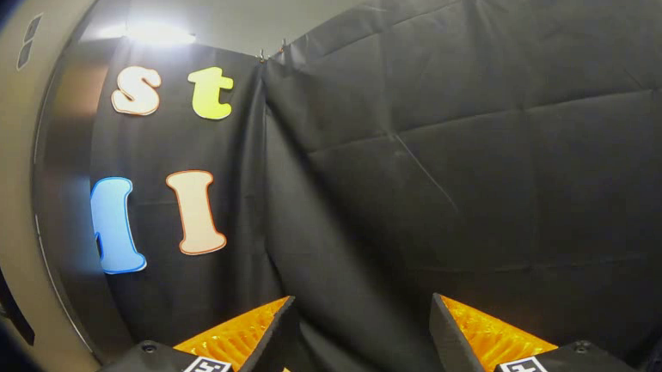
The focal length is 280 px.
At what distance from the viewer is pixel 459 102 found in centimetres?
53.5

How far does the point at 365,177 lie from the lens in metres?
0.71

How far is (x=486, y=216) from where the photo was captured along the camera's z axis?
0.49 m

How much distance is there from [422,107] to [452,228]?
32.6cm

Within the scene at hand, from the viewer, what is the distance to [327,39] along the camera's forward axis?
2.857ft

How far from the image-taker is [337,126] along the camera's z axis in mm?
796

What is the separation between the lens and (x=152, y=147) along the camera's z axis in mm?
771

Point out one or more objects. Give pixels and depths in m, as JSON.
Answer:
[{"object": "black cloth wall", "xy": [501, 168], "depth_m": 0.473}]

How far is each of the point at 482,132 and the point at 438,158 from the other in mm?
120

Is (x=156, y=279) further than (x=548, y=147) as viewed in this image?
Yes

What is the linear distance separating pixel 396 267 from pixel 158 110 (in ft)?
3.15

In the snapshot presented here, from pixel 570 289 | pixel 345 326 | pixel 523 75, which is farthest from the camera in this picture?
pixel 345 326

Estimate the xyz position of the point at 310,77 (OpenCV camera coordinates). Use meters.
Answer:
(-0.081, -0.436, 0.911)

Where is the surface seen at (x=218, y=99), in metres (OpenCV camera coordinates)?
(-0.474, -0.400, 1.022)

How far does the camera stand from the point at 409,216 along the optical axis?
61.7 centimetres

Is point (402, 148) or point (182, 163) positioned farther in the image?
point (182, 163)

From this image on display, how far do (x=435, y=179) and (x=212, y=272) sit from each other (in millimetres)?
774

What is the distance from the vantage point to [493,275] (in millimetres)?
472
